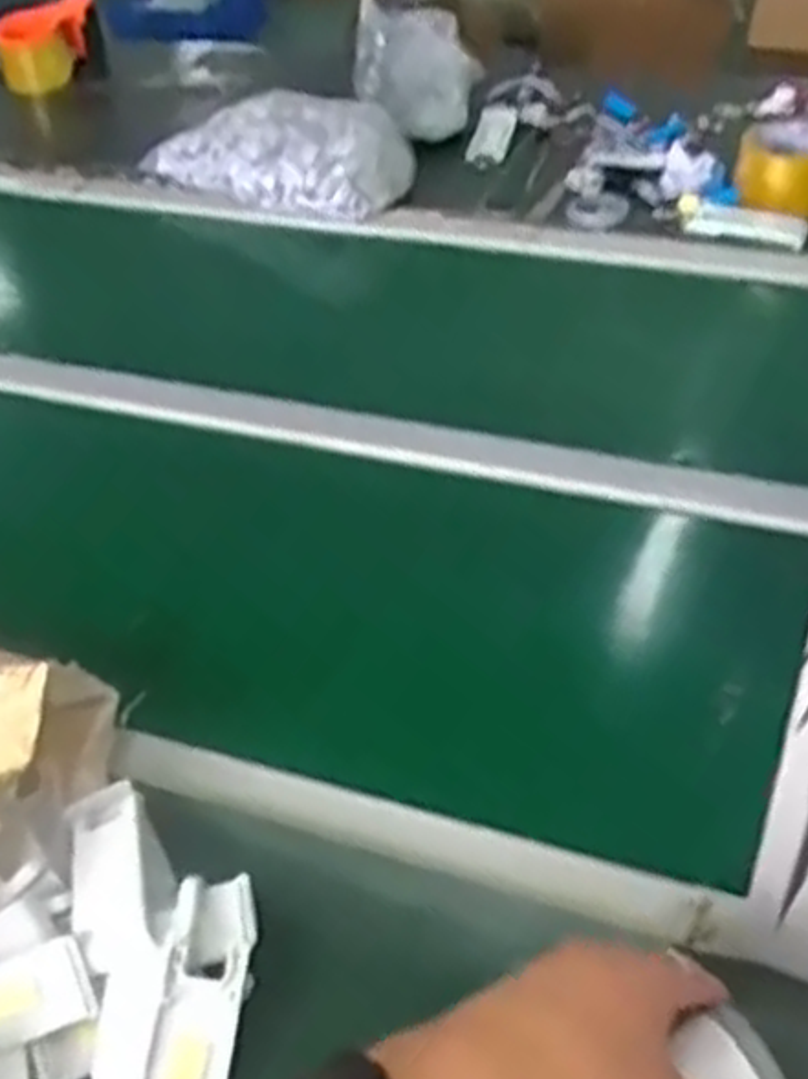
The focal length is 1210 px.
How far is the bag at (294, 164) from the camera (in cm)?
130.4
